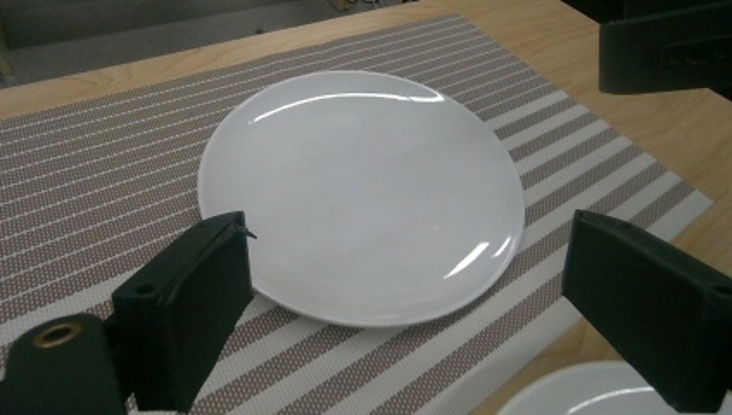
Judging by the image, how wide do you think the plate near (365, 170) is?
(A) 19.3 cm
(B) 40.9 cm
(A)

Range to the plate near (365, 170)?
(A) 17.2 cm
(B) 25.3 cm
(B)

